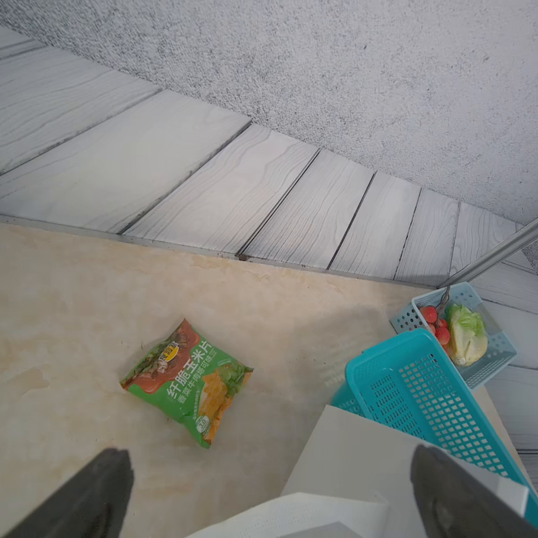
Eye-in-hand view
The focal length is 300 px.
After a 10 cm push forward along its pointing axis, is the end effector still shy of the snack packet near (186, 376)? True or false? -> True.
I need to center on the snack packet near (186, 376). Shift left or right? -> left
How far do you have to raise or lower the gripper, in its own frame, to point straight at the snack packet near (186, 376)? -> 20.3 cm down.
